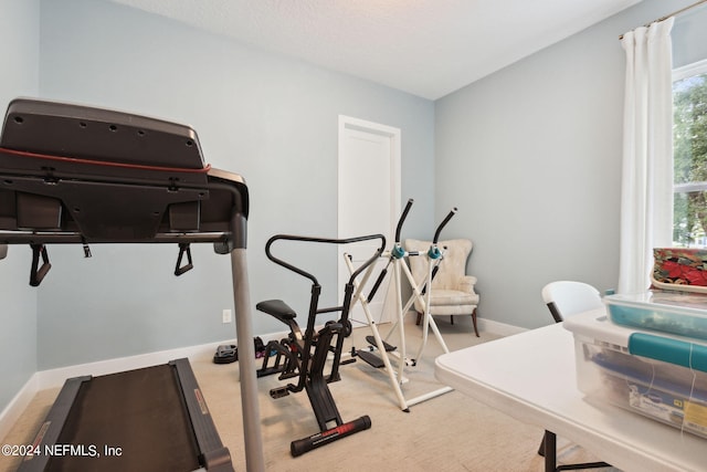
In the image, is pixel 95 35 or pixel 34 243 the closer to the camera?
pixel 34 243

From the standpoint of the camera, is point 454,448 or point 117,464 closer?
point 117,464

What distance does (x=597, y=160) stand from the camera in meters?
2.78

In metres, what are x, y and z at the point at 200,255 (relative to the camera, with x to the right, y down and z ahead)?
(-1.37, 0.18, 2.84)

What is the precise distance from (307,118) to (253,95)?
577 mm

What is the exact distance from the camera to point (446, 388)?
2.24 meters

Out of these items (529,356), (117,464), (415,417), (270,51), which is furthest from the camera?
(270,51)

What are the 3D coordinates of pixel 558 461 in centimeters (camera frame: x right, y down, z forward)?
(96, 106, 149)

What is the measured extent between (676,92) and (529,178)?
1.19m

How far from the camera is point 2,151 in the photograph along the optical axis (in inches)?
27.0

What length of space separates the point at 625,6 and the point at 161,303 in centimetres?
450

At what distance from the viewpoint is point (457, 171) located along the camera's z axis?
159 inches

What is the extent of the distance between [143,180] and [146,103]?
2.33m

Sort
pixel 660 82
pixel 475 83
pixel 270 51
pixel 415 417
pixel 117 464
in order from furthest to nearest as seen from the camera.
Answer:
pixel 475 83 → pixel 270 51 → pixel 660 82 → pixel 415 417 → pixel 117 464

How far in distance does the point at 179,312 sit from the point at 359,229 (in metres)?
2.07

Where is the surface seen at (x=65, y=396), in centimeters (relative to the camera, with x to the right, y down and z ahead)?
(-154, 86, 170)

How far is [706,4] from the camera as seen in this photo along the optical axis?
2148mm

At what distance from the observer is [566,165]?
118 inches

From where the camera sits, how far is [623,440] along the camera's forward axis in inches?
16.9

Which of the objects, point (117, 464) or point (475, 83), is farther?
point (475, 83)

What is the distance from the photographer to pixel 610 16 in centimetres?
267

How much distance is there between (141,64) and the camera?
2609mm

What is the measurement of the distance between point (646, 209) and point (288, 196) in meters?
2.98
